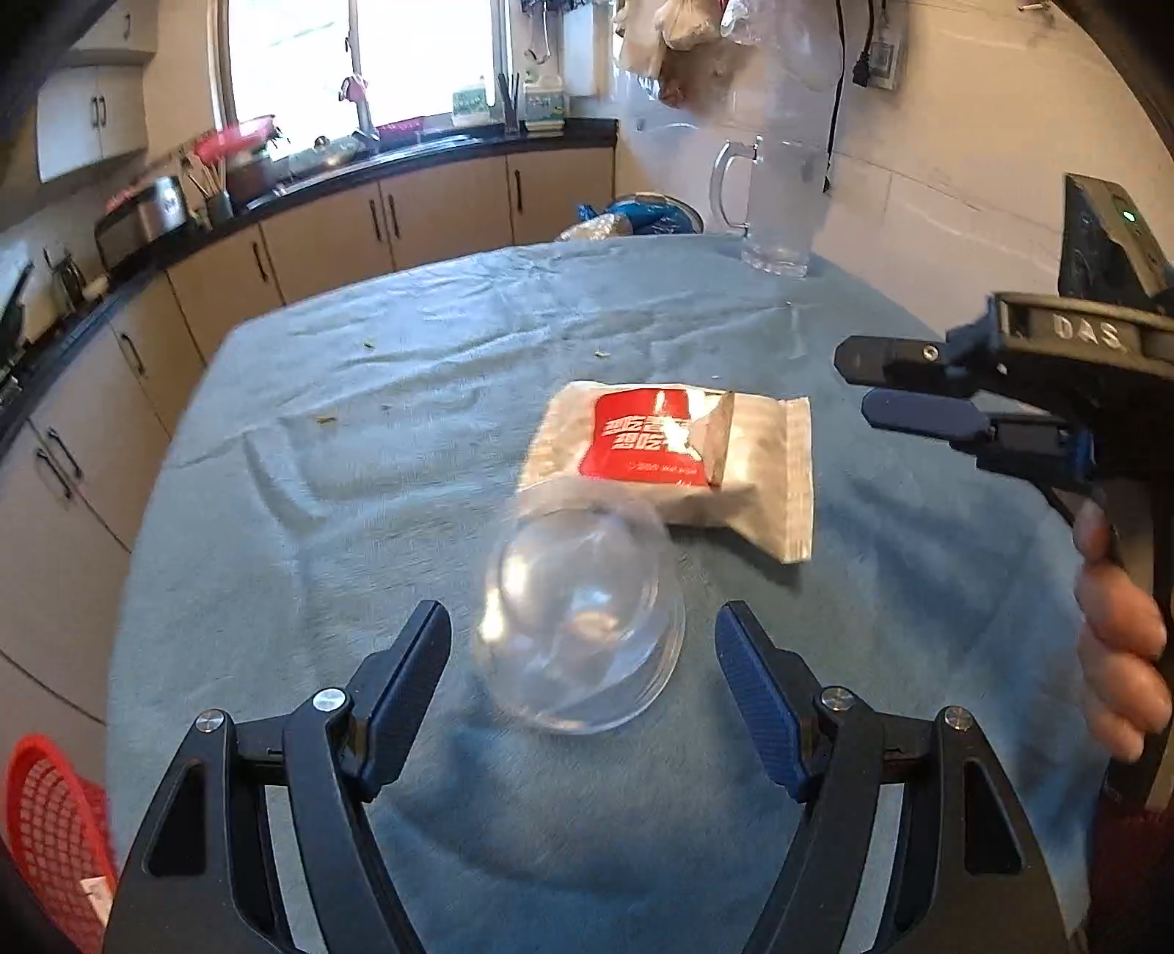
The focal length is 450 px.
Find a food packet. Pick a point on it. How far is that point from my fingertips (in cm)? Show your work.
Where the fingertips would meet: pixel (583, 606), depth ≈ 13.1 cm
Food packet: pixel (711, 459), depth ≈ 16.2 cm
Forward = object depth − fingertip depth = 16.2 − 13.1 = 3.1 cm
Right of the fingertips ≈ 4.7 cm
Down from the fingertips ≈ -4.6 cm
Total distance = √(forward² + right² + down²) = √(3.1² + 4.7² + (-4.6)²) = 7.3 cm
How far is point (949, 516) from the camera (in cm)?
18.8
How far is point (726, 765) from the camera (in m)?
0.121
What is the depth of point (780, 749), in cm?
6.9
